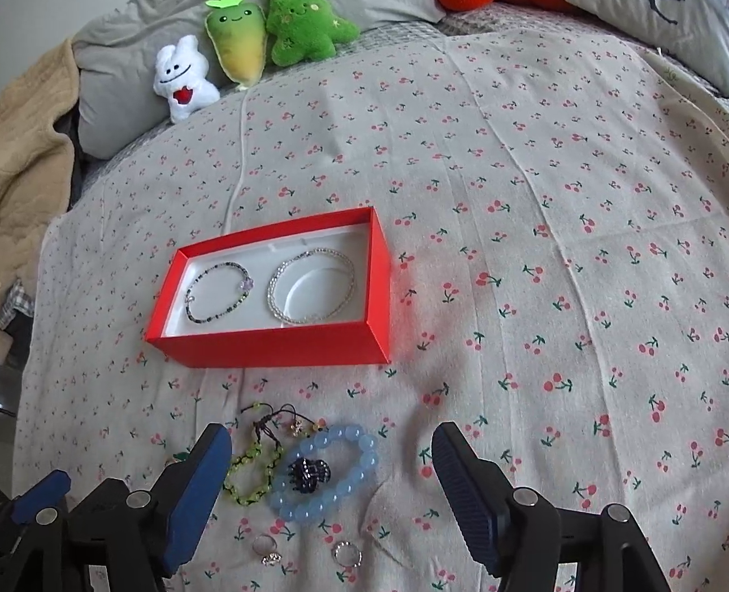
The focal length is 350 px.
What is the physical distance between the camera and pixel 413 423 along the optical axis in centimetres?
20.1

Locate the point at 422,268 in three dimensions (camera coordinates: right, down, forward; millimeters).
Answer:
(44, -22, 260)

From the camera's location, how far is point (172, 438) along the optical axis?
9.35 inches

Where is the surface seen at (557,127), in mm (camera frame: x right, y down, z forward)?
(210, -188, 303)

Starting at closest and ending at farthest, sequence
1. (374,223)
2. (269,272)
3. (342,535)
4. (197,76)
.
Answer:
(342,535)
(374,223)
(269,272)
(197,76)

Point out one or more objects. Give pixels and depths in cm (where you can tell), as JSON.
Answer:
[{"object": "grey pillow", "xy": [129, 70]}, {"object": "bed", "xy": [570, 239], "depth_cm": 23.4}, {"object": "deer-print cushion", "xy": [654, 8]}, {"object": "red box", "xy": [276, 346], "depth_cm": 21.8}]

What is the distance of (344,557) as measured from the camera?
160 mm

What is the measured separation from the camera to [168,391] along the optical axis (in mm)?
261

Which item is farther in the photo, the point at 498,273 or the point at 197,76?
the point at 197,76

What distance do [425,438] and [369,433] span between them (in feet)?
0.117

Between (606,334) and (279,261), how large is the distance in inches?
9.48

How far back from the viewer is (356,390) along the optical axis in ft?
0.735

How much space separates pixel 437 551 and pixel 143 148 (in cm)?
67.2

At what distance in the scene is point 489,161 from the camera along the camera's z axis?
29.8 centimetres

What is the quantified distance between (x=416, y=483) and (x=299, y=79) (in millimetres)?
503

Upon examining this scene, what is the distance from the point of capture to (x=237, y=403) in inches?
9.60

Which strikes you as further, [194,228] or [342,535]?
[194,228]

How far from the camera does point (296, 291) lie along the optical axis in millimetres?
242
